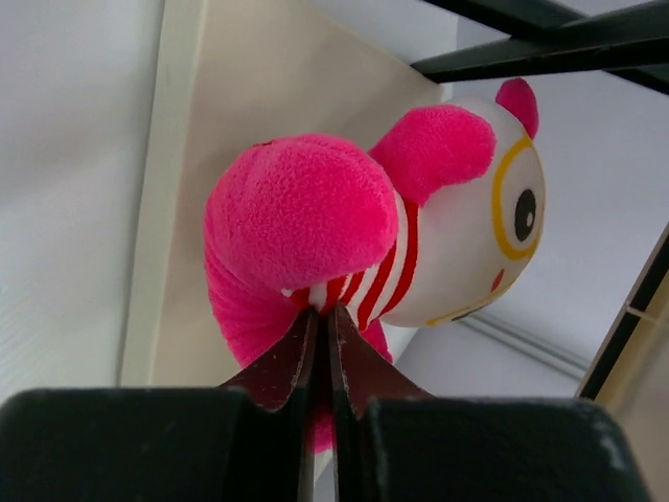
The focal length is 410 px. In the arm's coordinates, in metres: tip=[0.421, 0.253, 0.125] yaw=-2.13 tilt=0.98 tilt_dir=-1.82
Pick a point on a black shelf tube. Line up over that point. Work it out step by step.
Black shelf tube: at (544, 48)
Where the gripper would land: (189, 243)
Gap right in the image ≈ 0.120 m
Gap up in the image ≈ 0.075 m
Image right, in the arm's axes = (cos(yaw), sin(yaw)) = (cos(-2.13), sin(-2.13)) = (-0.531, -0.848)
Image up, in the arm's axes = (-sin(yaw), cos(yaw)) = (0.848, -0.531)
Move = gap right * image right + gap up * image up = 0.120 * (-0.531, -0.848) + 0.075 * (0.848, -0.531) = (0.000, -0.142) m
Target = tip + move = (0.421, 0.253) + (0.000, -0.142) = (0.421, 0.111) m
Length of the move = sqrt(0.000^2 + (-0.142)^2) = 0.142 m
Already lined up (within 0.02 m)? 0.142 >= 0.02, so no
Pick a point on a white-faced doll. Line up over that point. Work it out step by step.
White-faced doll: at (418, 241)
Where the gripper would land: (189, 243)
Gap right in the image ≈ 0.040 m
Gap up in the image ≈ 0.015 m
Image right, in the arm's axes = (cos(yaw), sin(yaw)) = (cos(-2.13), sin(-2.13)) = (-0.531, -0.848)
Image up, in the arm's axes = (-sin(yaw), cos(yaw)) = (0.848, -0.531)
Move = gap right * image right + gap up * image up = 0.040 * (-0.531, -0.848) + 0.015 * (0.848, -0.531) = (-0.009, -0.042) m
Target = tip + move = (0.421, 0.253) + (-0.009, -0.042) = (0.412, 0.211) m
Length of the move = sqrt((-0.009)^2 + (-0.042)^2) = 0.043 m
Already lined up (within 0.02 m)? 0.043 >= 0.02, so no
